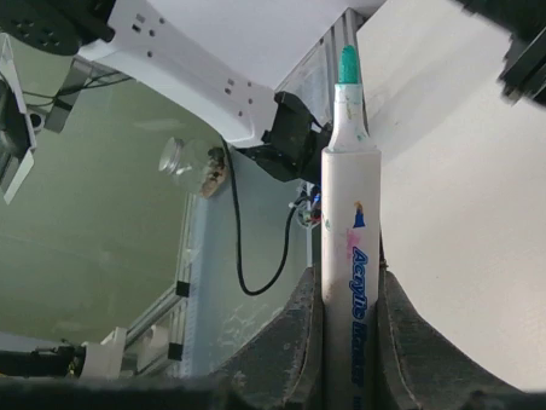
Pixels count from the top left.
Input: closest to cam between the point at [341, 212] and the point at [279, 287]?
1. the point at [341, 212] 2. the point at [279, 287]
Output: 1
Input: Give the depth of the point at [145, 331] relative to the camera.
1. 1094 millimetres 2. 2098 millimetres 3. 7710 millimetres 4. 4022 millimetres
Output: 1
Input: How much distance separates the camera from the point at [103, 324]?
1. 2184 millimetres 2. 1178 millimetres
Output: 1
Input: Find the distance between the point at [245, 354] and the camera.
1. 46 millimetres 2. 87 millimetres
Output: 2
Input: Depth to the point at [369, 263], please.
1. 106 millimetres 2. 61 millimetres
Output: 1
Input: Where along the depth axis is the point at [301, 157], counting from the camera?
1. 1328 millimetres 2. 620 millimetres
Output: 2
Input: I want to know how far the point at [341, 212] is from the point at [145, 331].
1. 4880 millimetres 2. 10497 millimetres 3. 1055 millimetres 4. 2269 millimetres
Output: 3
